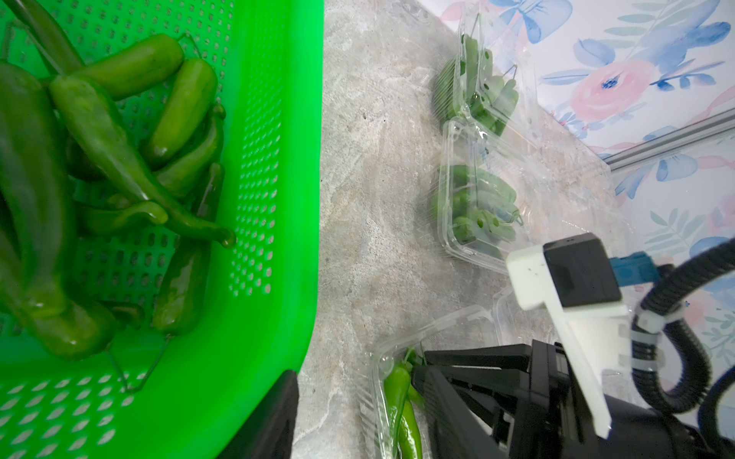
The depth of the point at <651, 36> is 41.2 centimeters.
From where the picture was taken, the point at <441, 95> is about 31.8 centimeters away.
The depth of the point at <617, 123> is 57.0 centimeters.
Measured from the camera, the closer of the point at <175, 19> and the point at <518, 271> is the point at <518, 271>.
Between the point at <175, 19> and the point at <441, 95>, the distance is 27.1 centimeters.
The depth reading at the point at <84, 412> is 10.2 centimeters.
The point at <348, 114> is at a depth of 26.4 centimeters.
